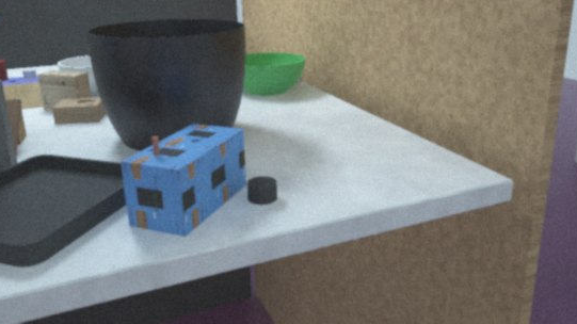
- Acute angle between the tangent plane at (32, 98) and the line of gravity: 49°
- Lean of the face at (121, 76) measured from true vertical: 4°
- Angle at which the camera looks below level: 21°
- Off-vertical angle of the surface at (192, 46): 0°
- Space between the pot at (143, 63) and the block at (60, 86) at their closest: 6 in
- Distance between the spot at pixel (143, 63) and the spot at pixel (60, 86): 14 in
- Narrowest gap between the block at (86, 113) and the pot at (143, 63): 3 in
